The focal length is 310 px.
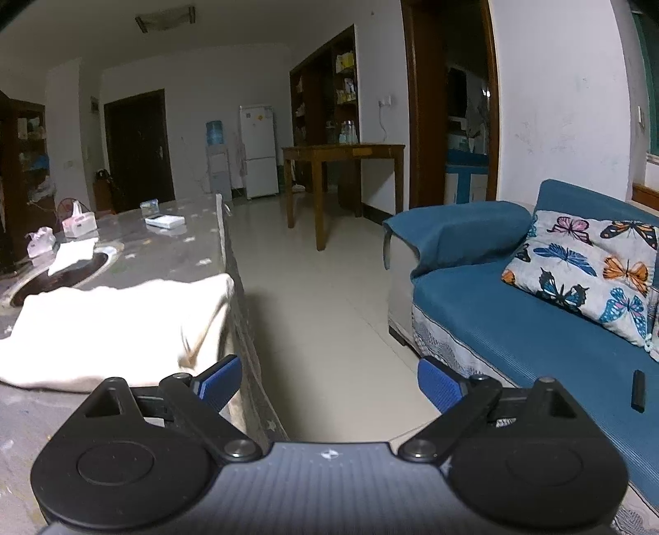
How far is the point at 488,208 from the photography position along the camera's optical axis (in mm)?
1110

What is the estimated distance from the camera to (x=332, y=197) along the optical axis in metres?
3.91

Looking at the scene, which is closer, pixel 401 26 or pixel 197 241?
pixel 197 241

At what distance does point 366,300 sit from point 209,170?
12.670 feet

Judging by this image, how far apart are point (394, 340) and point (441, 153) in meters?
1.68

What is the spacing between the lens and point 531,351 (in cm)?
63.4

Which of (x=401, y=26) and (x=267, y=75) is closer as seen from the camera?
(x=401, y=26)

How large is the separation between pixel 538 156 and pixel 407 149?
1174mm

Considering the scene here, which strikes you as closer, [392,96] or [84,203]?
[392,96]

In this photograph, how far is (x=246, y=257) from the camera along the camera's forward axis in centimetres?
230.2

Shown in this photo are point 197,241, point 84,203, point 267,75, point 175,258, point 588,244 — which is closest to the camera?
point 175,258

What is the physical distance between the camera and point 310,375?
3.739ft

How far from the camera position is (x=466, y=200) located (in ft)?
8.94

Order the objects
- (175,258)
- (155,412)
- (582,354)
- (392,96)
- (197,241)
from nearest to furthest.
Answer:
1. (155,412)
2. (175,258)
3. (197,241)
4. (582,354)
5. (392,96)

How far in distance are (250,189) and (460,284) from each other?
4.02 metres

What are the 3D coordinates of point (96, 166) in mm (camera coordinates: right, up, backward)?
(-3413, 1728, -3249)

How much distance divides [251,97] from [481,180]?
11.898 ft

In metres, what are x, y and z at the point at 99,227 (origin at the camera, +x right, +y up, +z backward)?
(-0.723, 0.180, -0.747)

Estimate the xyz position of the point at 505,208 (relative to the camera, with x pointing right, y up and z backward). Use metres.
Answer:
(0.754, 0.327, -1.128)

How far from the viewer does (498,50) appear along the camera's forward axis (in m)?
1.10

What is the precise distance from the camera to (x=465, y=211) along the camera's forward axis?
1081mm

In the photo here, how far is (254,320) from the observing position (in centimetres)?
151.2

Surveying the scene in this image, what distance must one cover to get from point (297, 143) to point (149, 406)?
16.622 feet
